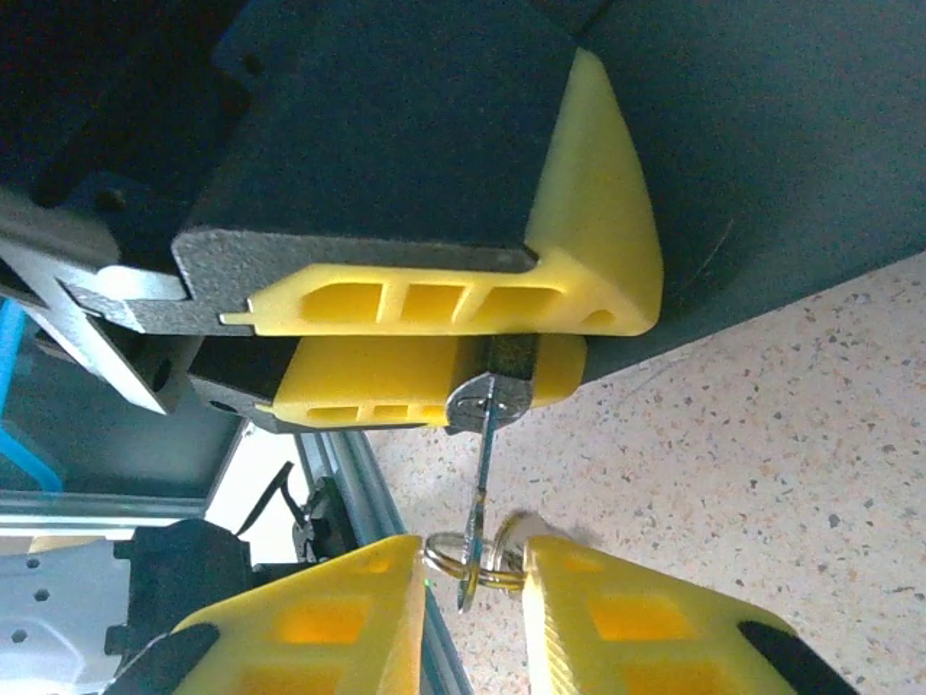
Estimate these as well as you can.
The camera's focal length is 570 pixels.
### For the gripper to line up with the padlock at <485, 401>, what vertical move in the end effector's frame is needed, in centimeters? Use signs: + is up.
2

### Estimate how much forward motion is left before the fingertips draw even with the padlock at <485, 401>. Give it in centimeters.
2

